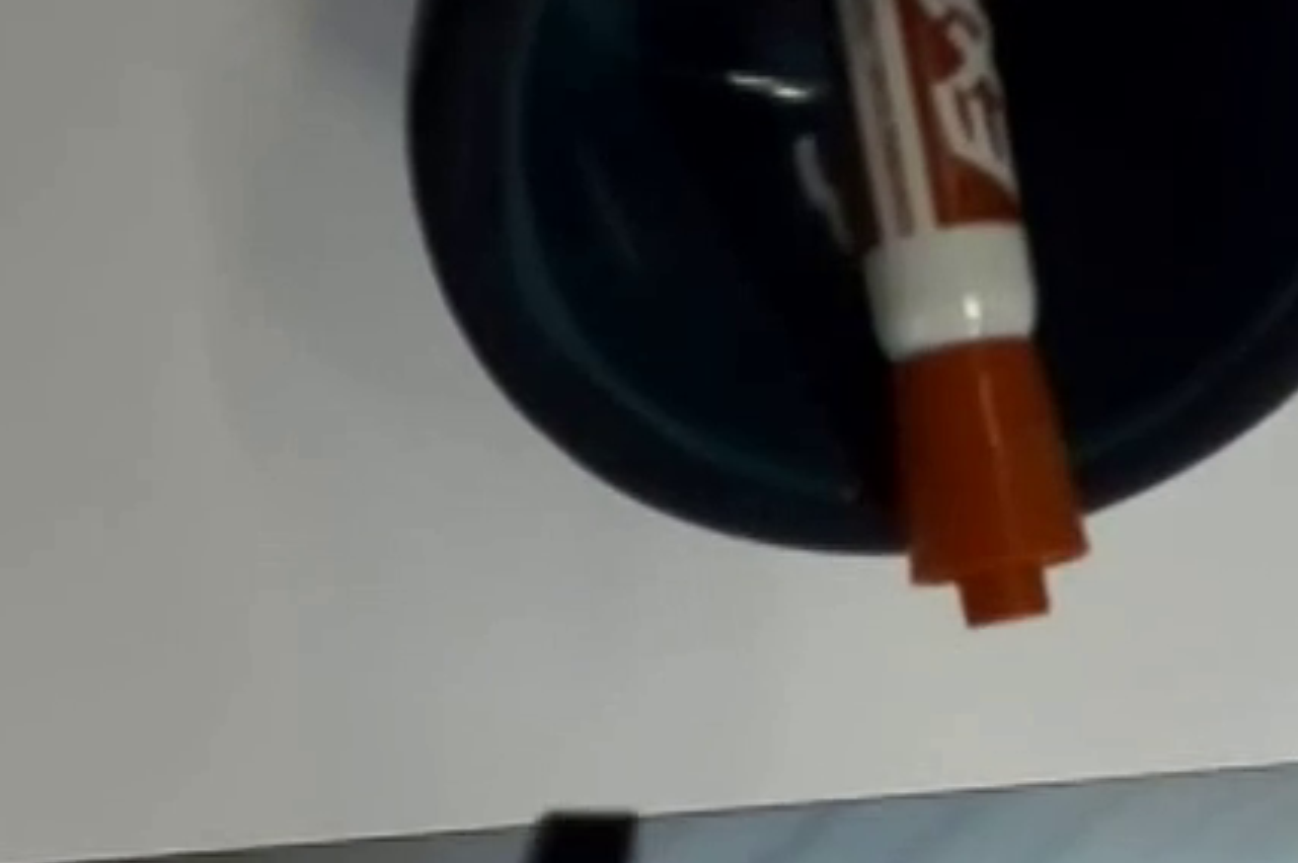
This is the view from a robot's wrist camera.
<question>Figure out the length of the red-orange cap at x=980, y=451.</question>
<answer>2.7 centimeters</answer>
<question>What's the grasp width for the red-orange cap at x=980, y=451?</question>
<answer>1.7 centimeters</answer>
